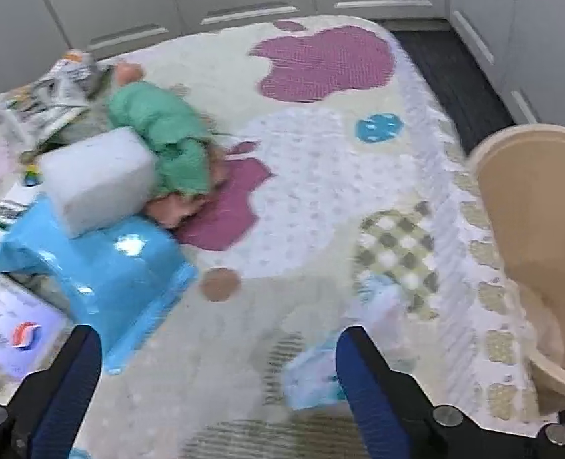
Prompt: Tell me how far into the scene pixel 293,283 sits, measured from the camera.
A. 10.8 cm B. 21.4 cm C. 5.4 cm D. 2.7 cm
Response: B

Prompt: Relative to the camera, is the small pale blue wrapper seen at 319,372 farther off than the crumpled green cloth seen at 169,129?
A. No B. Yes
Response: A

Prompt: distance from camera to the shiny blue plastic bag seen at 109,272?
A. 11.4 cm B. 19.6 cm
Response: B

Prompt: What's nearer the camera in this picture, pixel 35,10 or pixel 513,71?
A. pixel 35,10 B. pixel 513,71
Response: B

